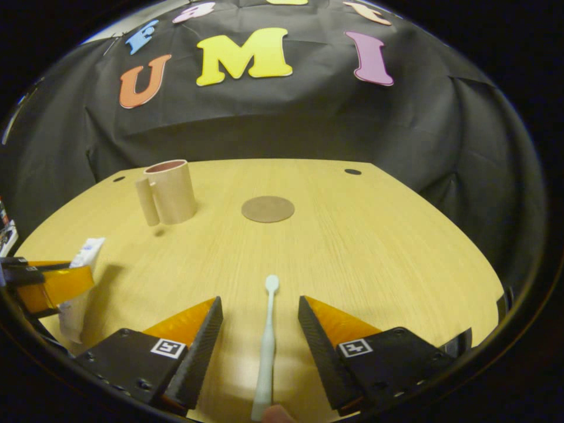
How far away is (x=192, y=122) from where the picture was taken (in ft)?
1.924

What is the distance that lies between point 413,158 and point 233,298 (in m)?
0.743

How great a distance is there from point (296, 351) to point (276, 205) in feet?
0.896

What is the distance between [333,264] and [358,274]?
0.033 m

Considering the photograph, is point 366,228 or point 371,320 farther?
point 366,228

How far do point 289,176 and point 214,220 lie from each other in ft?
0.872

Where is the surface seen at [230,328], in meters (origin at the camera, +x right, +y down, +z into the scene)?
(-0.043, 0.117, 0.133)

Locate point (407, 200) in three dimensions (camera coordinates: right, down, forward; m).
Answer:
(0.300, -0.032, 0.378)

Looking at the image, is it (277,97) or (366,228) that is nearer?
(366,228)

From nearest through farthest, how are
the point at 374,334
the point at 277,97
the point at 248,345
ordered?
the point at 374,334
the point at 248,345
the point at 277,97

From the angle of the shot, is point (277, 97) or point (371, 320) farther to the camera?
point (277, 97)

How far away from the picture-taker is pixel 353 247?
240mm

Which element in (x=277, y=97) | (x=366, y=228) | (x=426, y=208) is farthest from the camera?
(x=277, y=97)

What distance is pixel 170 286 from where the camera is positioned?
0.551 feet

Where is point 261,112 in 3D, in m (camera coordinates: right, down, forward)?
(-0.062, -0.391, 0.572)

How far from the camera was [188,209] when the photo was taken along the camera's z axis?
290mm

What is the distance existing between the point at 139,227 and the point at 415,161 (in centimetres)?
84.9

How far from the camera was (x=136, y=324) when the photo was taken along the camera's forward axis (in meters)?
0.112

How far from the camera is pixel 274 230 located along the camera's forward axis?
10.90 inches

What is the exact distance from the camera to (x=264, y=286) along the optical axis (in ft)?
0.594

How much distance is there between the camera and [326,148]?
636 mm

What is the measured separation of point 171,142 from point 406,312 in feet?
2.860

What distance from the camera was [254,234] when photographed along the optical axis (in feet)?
0.878
